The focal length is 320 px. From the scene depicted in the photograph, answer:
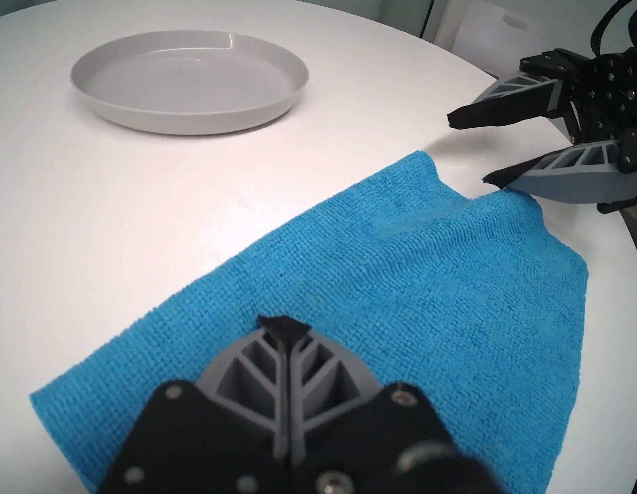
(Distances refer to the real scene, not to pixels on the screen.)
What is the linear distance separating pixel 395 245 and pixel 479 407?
76 millimetres

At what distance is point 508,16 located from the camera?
1311mm

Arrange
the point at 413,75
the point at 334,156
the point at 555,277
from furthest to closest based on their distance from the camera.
the point at 413,75, the point at 334,156, the point at 555,277

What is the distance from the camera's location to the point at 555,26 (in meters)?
1.262

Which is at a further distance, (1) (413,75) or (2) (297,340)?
(1) (413,75)

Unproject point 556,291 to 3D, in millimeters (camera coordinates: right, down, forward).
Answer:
(129, 24, 167)

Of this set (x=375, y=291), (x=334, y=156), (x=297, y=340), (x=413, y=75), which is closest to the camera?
(x=297, y=340)

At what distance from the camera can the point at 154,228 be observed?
14.3cm

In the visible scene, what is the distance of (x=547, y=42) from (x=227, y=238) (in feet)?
5.869

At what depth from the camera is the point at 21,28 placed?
31.7 centimetres

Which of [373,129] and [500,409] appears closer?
[500,409]

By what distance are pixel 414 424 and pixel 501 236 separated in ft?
0.473

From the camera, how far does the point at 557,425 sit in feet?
0.375

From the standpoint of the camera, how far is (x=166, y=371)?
0.316ft

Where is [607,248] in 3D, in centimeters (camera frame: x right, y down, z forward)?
(21.1, 0.1, 21.4)

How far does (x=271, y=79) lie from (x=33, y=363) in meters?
0.269

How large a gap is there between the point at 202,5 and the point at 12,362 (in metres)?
0.575

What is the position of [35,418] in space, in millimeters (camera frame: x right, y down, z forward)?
(-89, 56, 82)

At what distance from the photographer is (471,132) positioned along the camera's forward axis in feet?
0.942

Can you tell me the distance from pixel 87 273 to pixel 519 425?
179 mm

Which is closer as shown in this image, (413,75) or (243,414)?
(243,414)

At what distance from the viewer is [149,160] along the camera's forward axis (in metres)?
0.174

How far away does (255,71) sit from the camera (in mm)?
281
